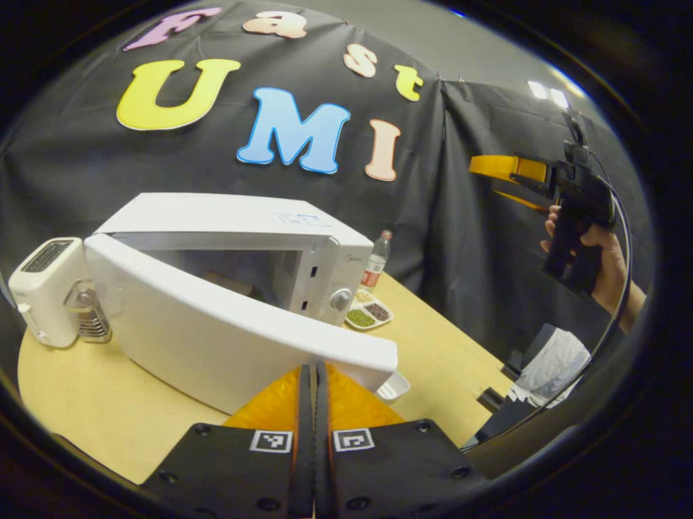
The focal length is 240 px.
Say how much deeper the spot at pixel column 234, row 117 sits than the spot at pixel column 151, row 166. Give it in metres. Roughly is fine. 0.09 m.
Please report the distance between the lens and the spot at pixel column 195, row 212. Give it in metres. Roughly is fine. 0.31 m.
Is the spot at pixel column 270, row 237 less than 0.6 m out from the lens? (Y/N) Y.
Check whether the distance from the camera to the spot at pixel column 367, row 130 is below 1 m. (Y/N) Y.
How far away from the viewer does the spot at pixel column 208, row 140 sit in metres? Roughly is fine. 0.48 m.
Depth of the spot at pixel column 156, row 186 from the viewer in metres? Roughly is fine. 0.44 m.
